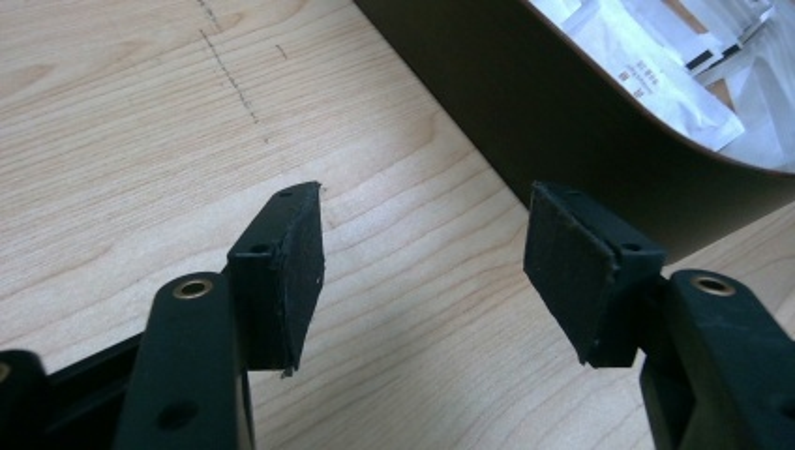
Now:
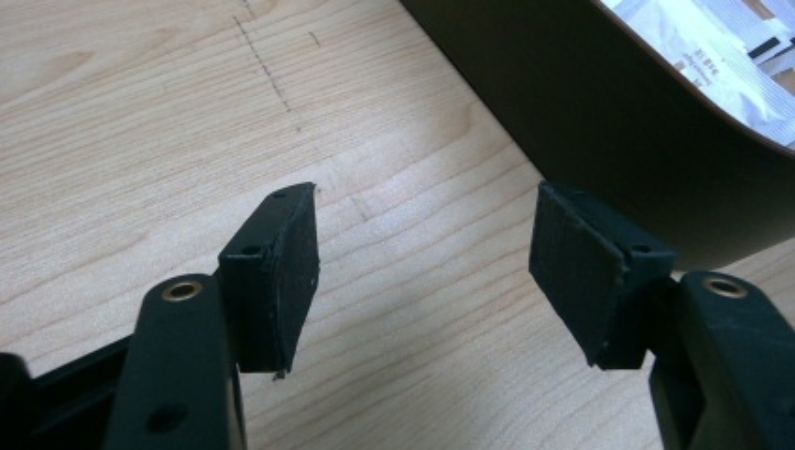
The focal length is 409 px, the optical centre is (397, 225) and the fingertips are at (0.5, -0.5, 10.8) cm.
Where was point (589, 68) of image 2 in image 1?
[540, 79]
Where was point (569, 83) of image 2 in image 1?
[523, 93]
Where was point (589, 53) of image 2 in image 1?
[539, 65]
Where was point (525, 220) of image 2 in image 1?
[489, 224]
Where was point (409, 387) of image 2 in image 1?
[378, 389]
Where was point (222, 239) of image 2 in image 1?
[189, 249]
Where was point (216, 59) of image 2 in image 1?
[182, 71]
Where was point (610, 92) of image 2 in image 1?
[559, 102]
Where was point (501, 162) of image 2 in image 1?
[464, 168]
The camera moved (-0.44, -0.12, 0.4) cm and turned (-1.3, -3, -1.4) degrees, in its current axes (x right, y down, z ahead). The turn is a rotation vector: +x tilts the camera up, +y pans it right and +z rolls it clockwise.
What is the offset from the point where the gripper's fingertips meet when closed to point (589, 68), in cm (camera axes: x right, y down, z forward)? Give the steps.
In image 1: (540, 79)
Lens distortion: small, but the parallax is too slight for a reliable depth
Depth ≈ 11.9 cm
Right of the camera = (x − centre x) × depth / focal length = (589 − 397) × 11.9 / 409 = 5.6 cm
Down from the camera = (y − centre y) × depth / focal length = (68 − 225) × 11.9 / 409 = -4.6 cm
From the fingertips = (right, down, depth) − fingertips = (5.6, -4.6, 11.9) − (0.5, -0.5, 10.8) = (5.1, -4.1, 1.1) cm
If I closed now, would that point be between the fingertips? no
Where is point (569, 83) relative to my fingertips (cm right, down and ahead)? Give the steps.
In image 1: (523, 93)
Lens distortion: small
Without the rotation = (523, 93) rotated by (1.3, 3, 1.4) degrees = (551, 84)
Disparity in x = 551 − 569 = -18 px
Pixels from centre = 551 − 397 = 154 px
Depth = (focal length × move right − pixels from centre × move ahead) / disparity = (409 × (-0.44) − 154 × 0.4) / (-18) = (-179.96 − 61.6) / (-18) = -241.56 / (-18) = 13.4 cm
Right of the camera = (x − centre x) × depth / focal length = (569 − 397) × 13.4 / 409 = 5.6 cm
Down from the camera = (y − centre y) × depth / focal length = (83 − 225) × 13.4 / 409 = -4.7 cm
From the fingertips = (right, down, depth) − fingertips = (5.6, -4.7, 13.4) − (0.5, -0.5, 10.8) = (5.1, -4.2, 2.6) cm
If I closed now, would that point be between the fingertips? no
